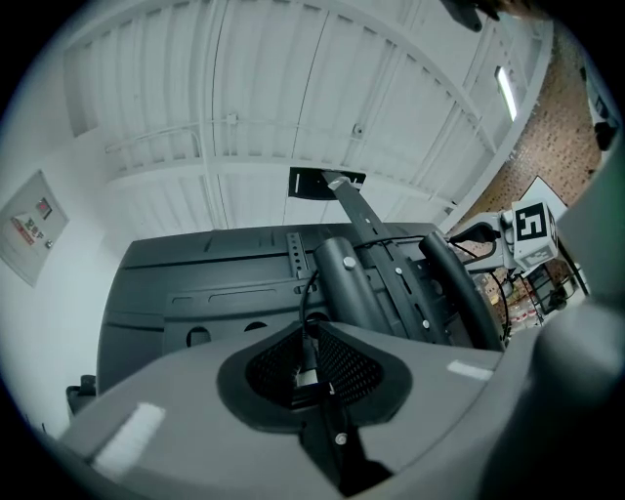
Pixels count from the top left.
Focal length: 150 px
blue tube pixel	Not in this picture
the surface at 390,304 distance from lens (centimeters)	18.1
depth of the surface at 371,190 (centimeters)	187.4
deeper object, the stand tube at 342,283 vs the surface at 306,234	surface at 306,234
